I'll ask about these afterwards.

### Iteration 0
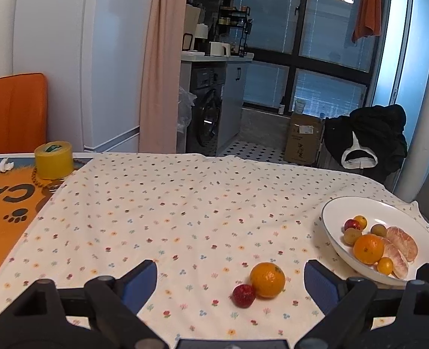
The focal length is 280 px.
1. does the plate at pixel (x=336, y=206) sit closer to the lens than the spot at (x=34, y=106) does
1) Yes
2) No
1) Yes
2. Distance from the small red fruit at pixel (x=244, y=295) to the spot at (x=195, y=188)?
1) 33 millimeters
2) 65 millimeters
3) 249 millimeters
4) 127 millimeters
3) 249 millimeters

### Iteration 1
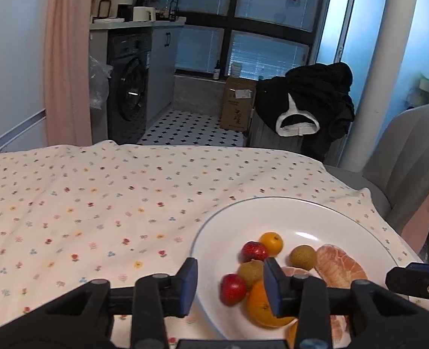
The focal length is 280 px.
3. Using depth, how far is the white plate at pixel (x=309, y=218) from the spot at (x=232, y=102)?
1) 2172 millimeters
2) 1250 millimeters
1) 2172 millimeters
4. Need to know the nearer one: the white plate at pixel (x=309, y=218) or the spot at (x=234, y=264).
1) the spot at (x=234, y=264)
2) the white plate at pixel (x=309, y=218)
1) the spot at (x=234, y=264)
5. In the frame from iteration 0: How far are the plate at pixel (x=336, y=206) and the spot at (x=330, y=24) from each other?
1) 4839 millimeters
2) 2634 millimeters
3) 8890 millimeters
2) 2634 millimeters
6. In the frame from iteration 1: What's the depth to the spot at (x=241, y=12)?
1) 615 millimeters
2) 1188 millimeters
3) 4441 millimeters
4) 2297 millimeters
4) 2297 millimeters
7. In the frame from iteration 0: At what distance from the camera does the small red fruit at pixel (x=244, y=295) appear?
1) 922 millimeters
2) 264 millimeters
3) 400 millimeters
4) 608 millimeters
2) 264 millimeters
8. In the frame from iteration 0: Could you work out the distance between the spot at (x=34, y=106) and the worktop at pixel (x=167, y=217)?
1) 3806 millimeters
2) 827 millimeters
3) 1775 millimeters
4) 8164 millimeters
2) 827 millimeters
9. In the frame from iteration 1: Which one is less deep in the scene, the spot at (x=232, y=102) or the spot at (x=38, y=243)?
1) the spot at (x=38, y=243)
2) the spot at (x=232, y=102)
1) the spot at (x=38, y=243)
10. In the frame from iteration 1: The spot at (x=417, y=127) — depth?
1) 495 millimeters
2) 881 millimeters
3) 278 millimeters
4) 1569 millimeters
2) 881 millimeters
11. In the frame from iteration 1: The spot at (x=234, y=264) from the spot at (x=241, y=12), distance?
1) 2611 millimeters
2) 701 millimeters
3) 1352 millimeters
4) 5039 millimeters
1) 2611 millimeters
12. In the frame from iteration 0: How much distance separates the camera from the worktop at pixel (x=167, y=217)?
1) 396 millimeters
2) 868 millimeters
1) 396 millimeters
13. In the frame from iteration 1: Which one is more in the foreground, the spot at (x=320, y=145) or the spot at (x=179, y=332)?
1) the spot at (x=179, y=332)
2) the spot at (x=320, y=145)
1) the spot at (x=179, y=332)
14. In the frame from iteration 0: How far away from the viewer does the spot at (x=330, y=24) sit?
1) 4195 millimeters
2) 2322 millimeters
2) 2322 millimeters
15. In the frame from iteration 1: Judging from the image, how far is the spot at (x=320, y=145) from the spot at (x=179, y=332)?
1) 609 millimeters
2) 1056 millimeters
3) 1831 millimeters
2) 1056 millimeters
